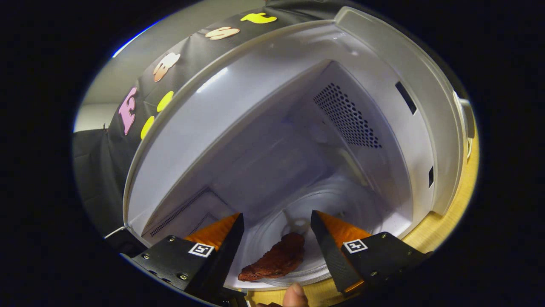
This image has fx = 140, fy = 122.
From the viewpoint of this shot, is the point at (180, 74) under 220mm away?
Nope
